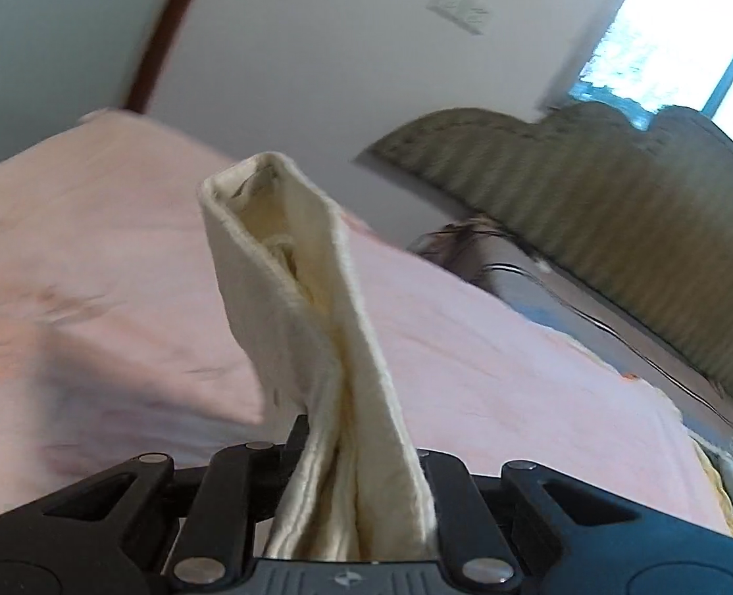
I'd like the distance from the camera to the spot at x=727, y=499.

It's about 79.7 cm away.

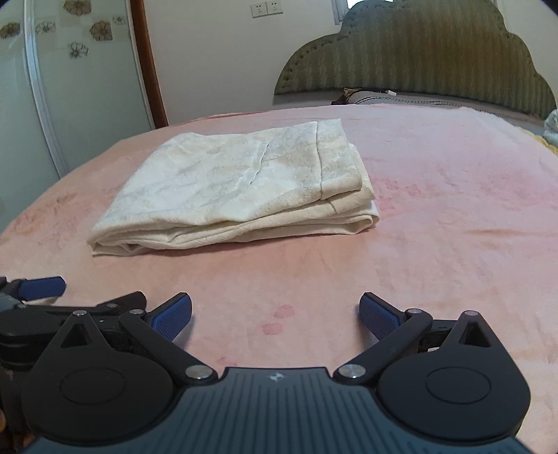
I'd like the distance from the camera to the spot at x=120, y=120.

It's about 110.8 cm away.

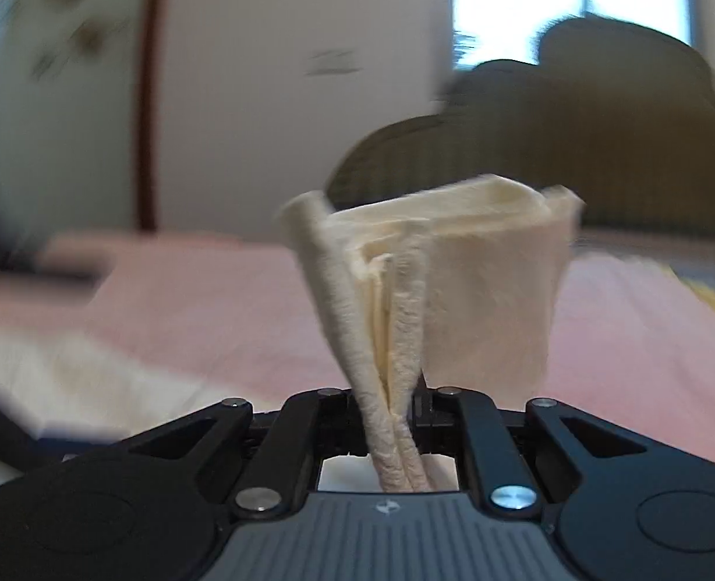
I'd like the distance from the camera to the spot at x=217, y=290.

It's about 53.8 cm away.

